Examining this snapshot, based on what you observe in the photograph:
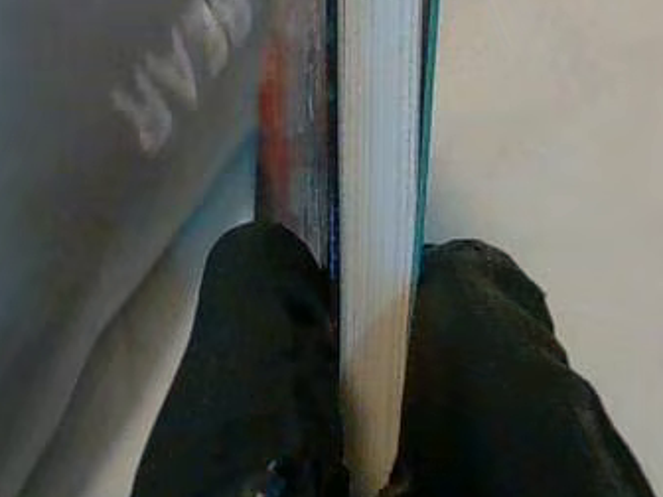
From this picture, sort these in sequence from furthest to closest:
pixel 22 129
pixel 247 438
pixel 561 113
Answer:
1. pixel 561 113
2. pixel 22 129
3. pixel 247 438

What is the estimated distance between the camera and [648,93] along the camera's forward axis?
1.061 feet

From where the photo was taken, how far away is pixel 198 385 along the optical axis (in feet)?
0.22

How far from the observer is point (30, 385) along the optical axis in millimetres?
234

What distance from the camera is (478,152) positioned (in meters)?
0.32

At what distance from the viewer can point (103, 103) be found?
0.23 metres

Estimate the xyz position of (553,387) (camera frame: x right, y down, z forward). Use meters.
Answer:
(0.018, 0.011, 0.066)

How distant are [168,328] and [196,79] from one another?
93 mm

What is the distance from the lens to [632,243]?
0.29m

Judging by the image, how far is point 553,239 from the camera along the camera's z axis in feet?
0.95

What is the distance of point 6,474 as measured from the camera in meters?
0.24

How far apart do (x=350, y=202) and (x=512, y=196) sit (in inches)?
9.62

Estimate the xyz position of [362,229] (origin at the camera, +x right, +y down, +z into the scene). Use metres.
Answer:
(0.003, -0.002, 0.072)

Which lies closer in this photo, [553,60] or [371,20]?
[371,20]

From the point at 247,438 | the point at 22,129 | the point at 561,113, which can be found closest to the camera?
the point at 247,438

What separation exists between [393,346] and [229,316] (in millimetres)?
15

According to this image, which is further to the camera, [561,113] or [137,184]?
[561,113]

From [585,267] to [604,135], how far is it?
0.207 feet

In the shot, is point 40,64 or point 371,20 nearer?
point 371,20

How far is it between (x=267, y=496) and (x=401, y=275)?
2.4 cm

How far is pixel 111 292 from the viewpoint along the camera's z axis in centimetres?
25.8

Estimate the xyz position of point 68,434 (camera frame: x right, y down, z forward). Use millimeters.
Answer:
(-91, 64, 276)
